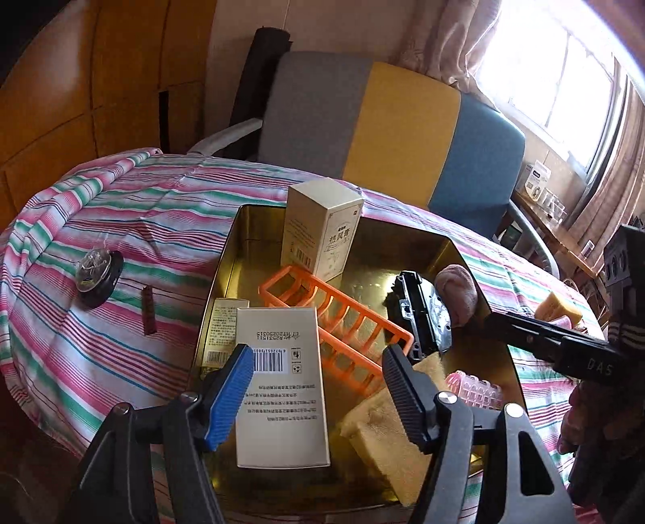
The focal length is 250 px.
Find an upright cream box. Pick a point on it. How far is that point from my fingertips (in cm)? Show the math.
Where the fingertips would meet: pixel (317, 346), depth ≈ 13.1 cm
Upright cream box: pixel (323, 229), depth ≈ 19.9 cm
Ahead = object depth - fingertip depth = 19.9 - 13.1 = 6.8 cm
Right of the fingertips ≈ 0.5 cm
Down from the fingertips ≈ -7.7 cm
Straight-line distance = √(ahead² + right² + down²) = √(6.8² + 0.5² + (-7.7)²) = 10.3 cm
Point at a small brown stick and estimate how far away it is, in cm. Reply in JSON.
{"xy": [148, 310], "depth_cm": 20.6}
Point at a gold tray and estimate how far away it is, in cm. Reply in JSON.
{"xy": [257, 225], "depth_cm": 27.1}
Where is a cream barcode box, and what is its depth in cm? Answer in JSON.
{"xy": [281, 395], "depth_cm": 12.3}
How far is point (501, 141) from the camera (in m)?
0.689
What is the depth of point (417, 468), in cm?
10.0
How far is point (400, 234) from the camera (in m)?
0.292
